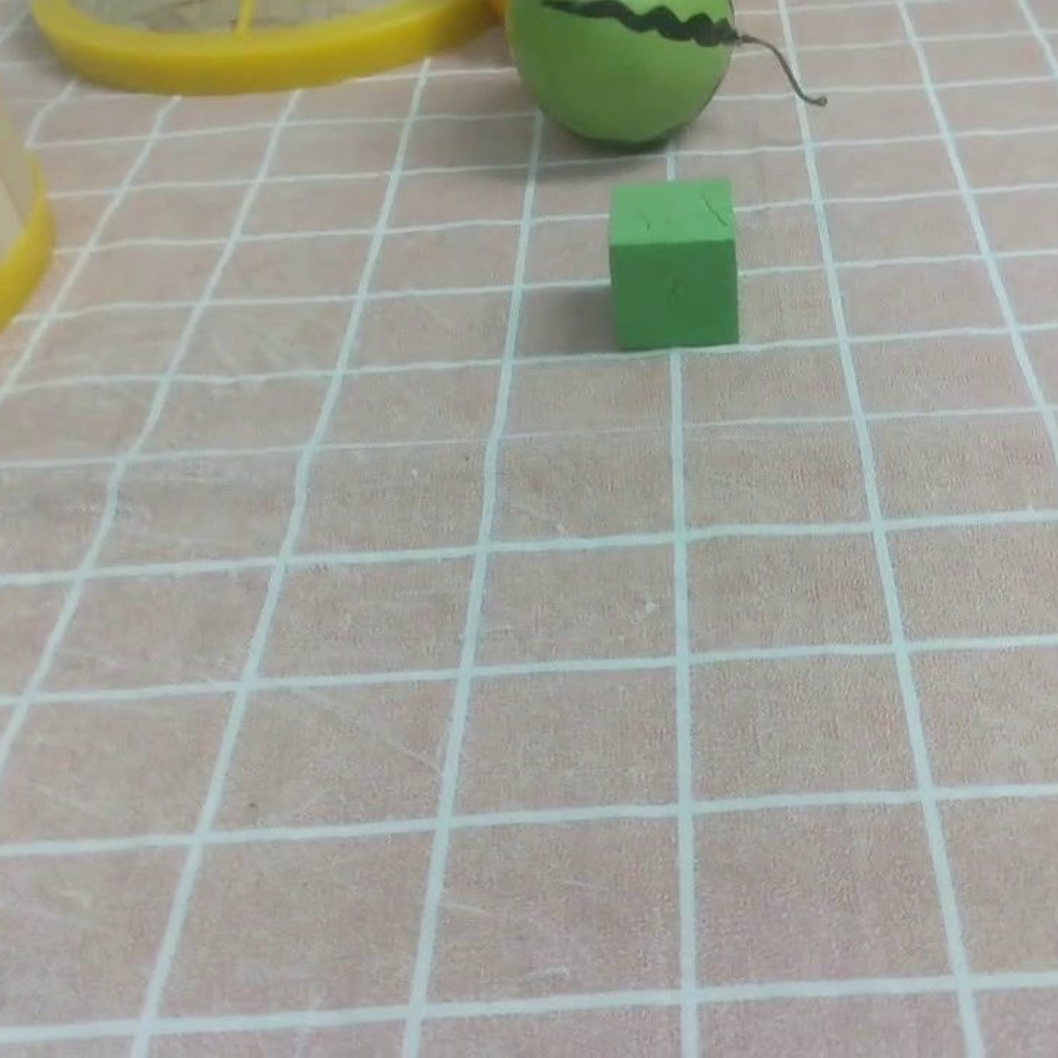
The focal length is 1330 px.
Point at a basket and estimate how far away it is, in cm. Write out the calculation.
Position in the image: (146, 46)
Edges: (53, 47), (451, 47)
Size in pixels = 451 - 53 = 398 px
Physical size ~ 15.9 cm
Depth = focal length * physical size / size in pixels = 1330 * 15.9 / 398 = 53.1 cm
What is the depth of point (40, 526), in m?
0.342
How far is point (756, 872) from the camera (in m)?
0.256
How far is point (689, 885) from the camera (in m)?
0.255
